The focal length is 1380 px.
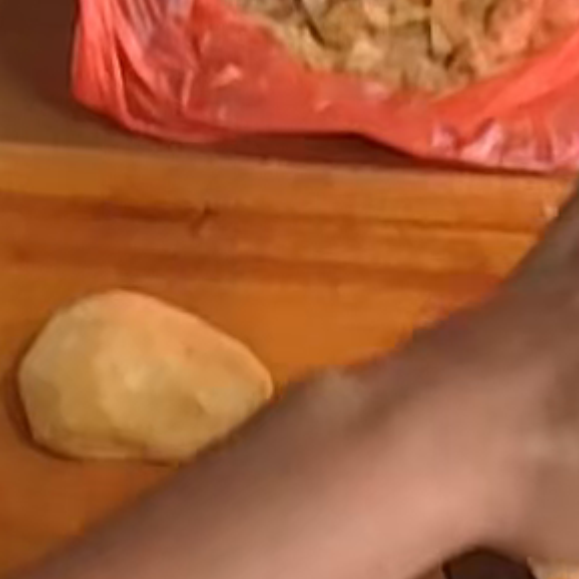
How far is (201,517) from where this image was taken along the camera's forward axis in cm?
34.2

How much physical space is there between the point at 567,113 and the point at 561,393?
0.262 metres

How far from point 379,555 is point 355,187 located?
0.772 feet

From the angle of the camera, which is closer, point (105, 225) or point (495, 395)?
point (495, 395)

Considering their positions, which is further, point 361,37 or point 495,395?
point 361,37

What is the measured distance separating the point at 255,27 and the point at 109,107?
0.247 ft

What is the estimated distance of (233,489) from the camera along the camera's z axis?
0.348 m

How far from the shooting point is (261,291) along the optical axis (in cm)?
51.7

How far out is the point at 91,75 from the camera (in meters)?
0.588

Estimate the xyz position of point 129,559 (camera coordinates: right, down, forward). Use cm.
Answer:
(-3.9, 6.5, 33.3)

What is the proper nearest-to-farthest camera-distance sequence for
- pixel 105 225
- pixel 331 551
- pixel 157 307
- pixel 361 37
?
pixel 331 551, pixel 157 307, pixel 105 225, pixel 361 37

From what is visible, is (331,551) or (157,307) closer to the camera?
(331,551)

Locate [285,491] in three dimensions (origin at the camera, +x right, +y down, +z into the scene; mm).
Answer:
(-1, 50, 344)

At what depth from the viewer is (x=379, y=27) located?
0.600m

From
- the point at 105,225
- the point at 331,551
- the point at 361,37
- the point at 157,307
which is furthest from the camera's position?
the point at 361,37

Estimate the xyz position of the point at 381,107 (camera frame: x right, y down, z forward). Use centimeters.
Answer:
(3.8, -7.6, 57.0)

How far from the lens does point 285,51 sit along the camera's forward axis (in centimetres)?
60.4

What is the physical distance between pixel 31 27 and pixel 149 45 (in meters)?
0.086

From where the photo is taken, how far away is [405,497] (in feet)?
1.145

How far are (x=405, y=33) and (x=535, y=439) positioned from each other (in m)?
0.285

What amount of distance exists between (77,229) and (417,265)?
5.23 inches

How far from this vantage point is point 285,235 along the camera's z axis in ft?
1.760

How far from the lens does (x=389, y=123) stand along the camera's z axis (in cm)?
56.9
